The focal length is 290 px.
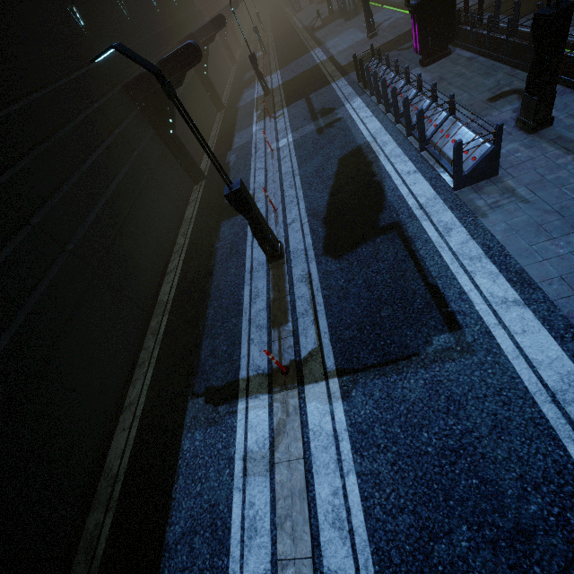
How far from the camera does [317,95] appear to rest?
16141mm

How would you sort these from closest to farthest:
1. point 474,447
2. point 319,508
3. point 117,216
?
point 474,447, point 319,508, point 117,216

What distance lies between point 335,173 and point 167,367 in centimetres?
834

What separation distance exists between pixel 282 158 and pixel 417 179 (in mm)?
6729

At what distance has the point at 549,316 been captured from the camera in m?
4.74

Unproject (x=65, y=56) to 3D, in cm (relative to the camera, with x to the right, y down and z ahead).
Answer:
(-765, -796, 993)

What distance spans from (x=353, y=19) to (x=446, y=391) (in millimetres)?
30956

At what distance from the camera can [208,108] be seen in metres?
22.4

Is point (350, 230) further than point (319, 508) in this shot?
Yes

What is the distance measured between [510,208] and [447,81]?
7.81m

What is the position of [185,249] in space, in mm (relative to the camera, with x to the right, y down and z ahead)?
(-4057, -1483, 11438)

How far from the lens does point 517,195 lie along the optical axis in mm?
6469

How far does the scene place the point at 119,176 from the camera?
33.7 ft

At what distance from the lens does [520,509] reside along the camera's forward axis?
3.58 m

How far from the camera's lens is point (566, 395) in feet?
13.3

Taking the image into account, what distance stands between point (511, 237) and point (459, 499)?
16.2ft

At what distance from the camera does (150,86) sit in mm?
12094

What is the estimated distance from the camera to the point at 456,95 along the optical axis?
1009cm

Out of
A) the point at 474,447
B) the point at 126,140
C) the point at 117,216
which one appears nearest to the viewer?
the point at 474,447

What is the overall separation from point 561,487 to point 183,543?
5702 mm

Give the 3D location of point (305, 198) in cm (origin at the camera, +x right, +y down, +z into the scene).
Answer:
(64, -310, 1006)

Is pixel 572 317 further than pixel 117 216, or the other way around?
pixel 117 216

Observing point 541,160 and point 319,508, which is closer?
point 319,508
